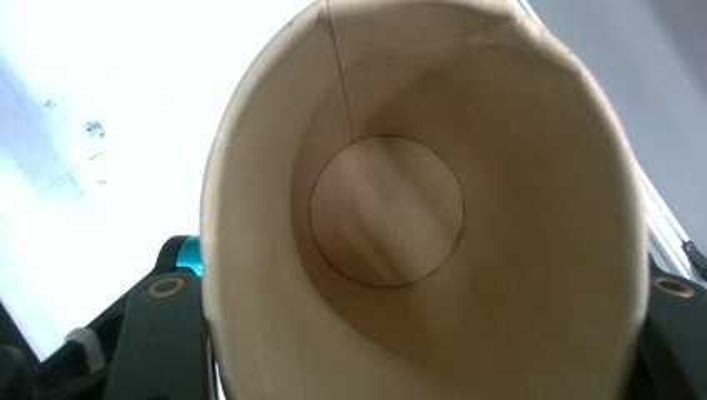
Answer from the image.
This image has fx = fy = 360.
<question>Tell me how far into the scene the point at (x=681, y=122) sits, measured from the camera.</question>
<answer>1.108 metres.</answer>
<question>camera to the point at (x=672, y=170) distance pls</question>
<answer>Maybe 1.105 metres.</answer>
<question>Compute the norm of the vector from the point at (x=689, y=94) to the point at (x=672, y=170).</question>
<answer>Around 0.243 metres, point to point.</answer>
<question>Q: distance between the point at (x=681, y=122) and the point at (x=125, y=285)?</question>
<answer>roughly 1.482 metres</answer>
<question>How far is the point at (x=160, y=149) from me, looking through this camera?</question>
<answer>The point at (x=160, y=149) sits about 0.369 metres away.</answer>
